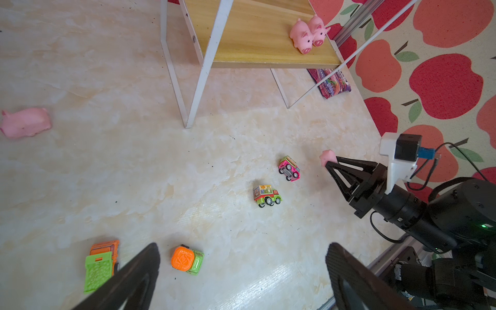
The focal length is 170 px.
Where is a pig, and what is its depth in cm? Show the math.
Pixel: (300, 33)
Edges: (294, 24), (308, 51)
Apparent size = sqrt((308 - 294)^2 + (51 - 24)^2) = 30 px
Real size ≈ 4.8 cm
Distance = focal length * real size / apparent size = 170 * 4.8 / 30 = 27.2 cm
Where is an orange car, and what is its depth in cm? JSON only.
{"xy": [104, 247], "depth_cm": 22.0}
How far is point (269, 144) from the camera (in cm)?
41.4
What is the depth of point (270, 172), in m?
0.390
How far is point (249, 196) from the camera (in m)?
0.351
